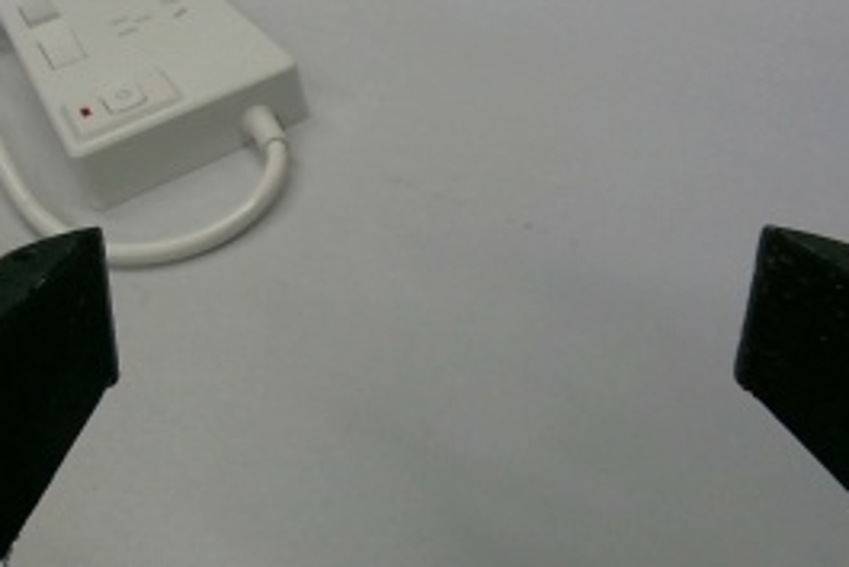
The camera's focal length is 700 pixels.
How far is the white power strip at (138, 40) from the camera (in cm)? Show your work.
Real span ≈ 8.5 cm
Edges: (35, 89), (226, 0)
Span in the image = √((226 − 35)² + (89 − 0)²) = 211 px
Distance = focal length × real span ÷ span in the image = 700 × 8.5 ÷ 211 = 28.2 cm
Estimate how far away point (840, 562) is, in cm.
13.6
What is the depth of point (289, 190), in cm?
23.7
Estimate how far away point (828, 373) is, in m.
0.080
